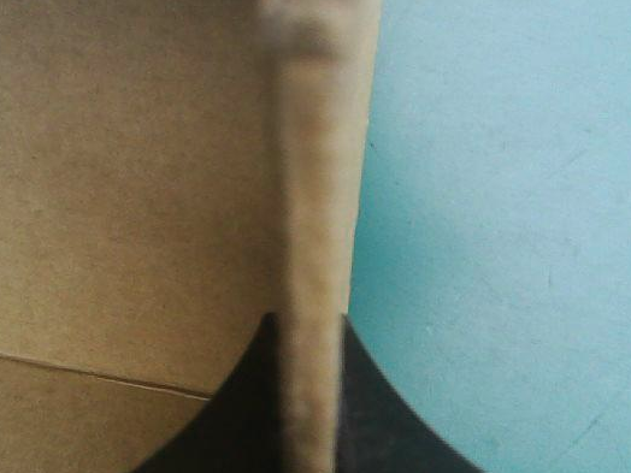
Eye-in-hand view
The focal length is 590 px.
estimated depth of the cover near (x=131, y=179) ... 8.8 inches
est. distance the cover near (x=131, y=179) to the point at (x=275, y=358) ... 5.7 inches
the point at (x=118, y=163) depth (from camera) ... 8.8 inches
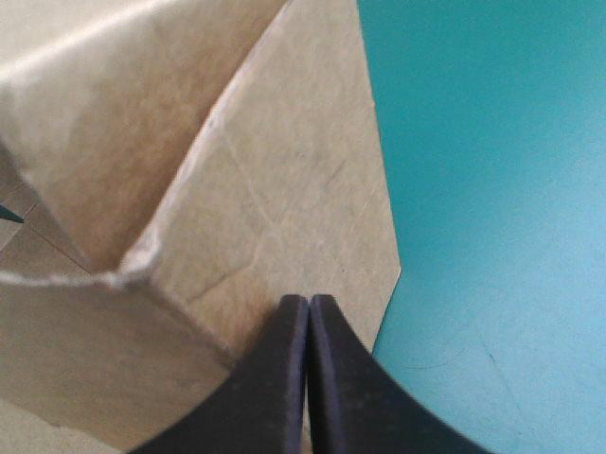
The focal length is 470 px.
estimated depth of the point at (x=201, y=230) ... 3.6 inches
est. distance the point at (x=313, y=321) to the point at (x=575, y=248) ... 7.3 inches
the point at (x=575, y=248) depth (from camera) ... 9.2 inches
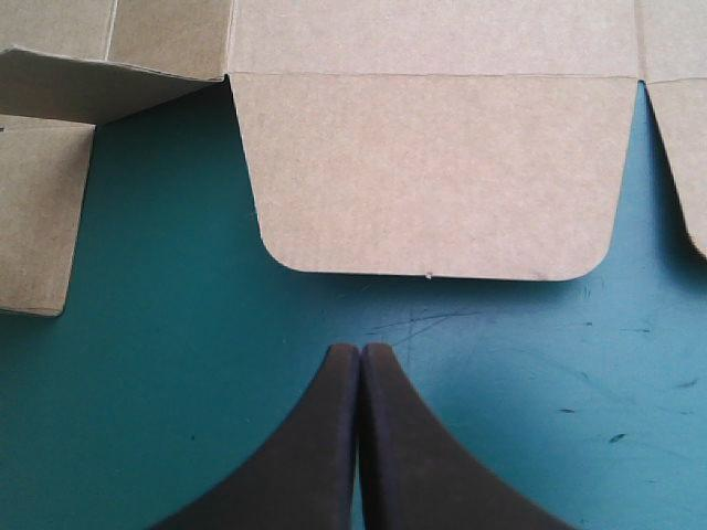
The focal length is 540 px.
estimated depth of the box near (x=39, y=215) ... 11.3 inches
est. distance the box near (x=39, y=215) to the point at (x=134, y=267) ... 2.5 inches
the point at (x=196, y=222) depth (from camera) ... 10.5 inches
